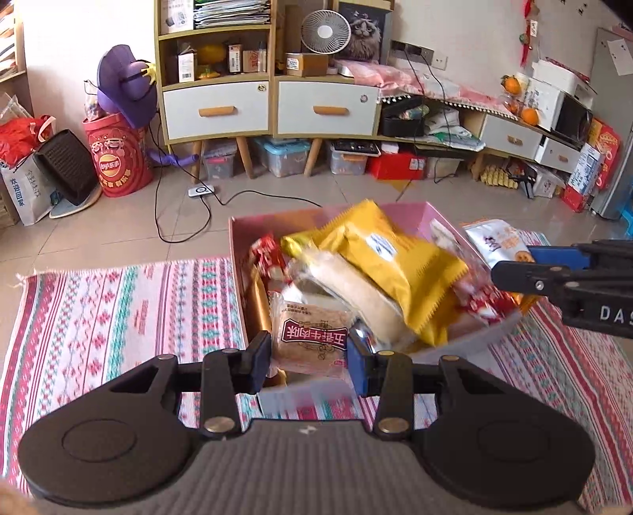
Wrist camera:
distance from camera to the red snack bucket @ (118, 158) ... 0.905 m
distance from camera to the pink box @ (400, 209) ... 0.353 m
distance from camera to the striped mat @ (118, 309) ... 0.254 m
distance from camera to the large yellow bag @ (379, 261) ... 0.211 m
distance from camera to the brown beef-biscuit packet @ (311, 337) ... 0.151 m
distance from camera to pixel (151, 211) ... 0.940 m
